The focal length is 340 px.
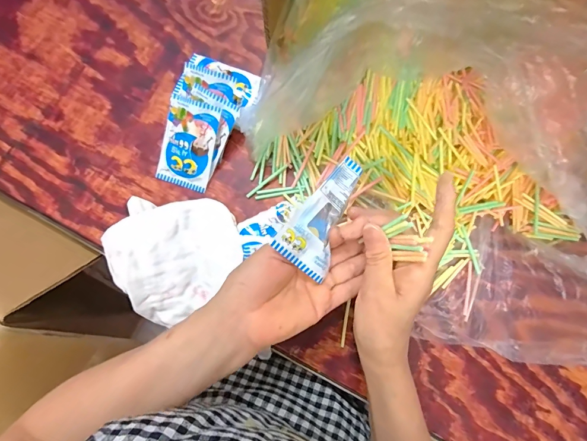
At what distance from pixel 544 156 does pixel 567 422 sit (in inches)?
11.48

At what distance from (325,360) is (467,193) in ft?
0.835

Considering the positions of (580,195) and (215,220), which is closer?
(580,195)

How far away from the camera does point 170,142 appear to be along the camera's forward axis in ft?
1.401

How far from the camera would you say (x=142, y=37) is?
481 millimetres

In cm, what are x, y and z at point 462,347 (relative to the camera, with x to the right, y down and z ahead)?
(19.3, 14.5, 37.1)

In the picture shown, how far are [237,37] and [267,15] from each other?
14.4 centimetres

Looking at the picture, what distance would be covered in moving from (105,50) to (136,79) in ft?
0.207

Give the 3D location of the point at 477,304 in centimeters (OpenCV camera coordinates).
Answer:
(21.2, 9.6, 37.1)

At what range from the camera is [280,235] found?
0.904 ft

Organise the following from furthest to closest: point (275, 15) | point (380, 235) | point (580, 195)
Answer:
point (275, 15), point (580, 195), point (380, 235)

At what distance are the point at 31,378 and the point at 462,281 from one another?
46.9cm

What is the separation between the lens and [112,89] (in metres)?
0.470

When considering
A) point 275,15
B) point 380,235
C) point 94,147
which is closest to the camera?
point 380,235

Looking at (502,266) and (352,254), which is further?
(502,266)

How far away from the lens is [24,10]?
19.68 inches

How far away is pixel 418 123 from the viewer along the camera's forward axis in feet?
1.249

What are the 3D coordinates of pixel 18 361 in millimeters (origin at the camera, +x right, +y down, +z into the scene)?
(-270, 139, 358)

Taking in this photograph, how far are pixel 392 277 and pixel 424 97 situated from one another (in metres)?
0.230

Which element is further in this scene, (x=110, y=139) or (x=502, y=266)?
(x=110, y=139)

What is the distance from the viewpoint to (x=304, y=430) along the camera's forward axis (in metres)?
0.344

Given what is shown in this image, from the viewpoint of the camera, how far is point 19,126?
1.521 feet

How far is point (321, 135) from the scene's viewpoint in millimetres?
404
